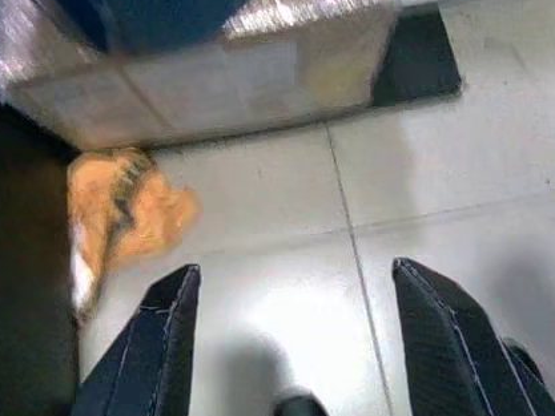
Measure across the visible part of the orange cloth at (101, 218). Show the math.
Actual size ≈ 14.0 cm
Edge pixels: (65, 175), (135, 257)
Size in the image = √((135 - 65)² + (257 - 175)²) = 108 px
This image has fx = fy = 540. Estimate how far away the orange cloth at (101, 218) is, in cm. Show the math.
Distance = focal length · actual size / size in the image = 540 · 14.0 / 108 = 70.0 cm
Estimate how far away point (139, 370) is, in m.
0.078
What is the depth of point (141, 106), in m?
0.598
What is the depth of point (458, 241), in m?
0.684
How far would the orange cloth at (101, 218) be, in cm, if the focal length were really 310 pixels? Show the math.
Distance = focal length · actual size / size in the image = 310 · 14.0 / 108 = 40.2 cm
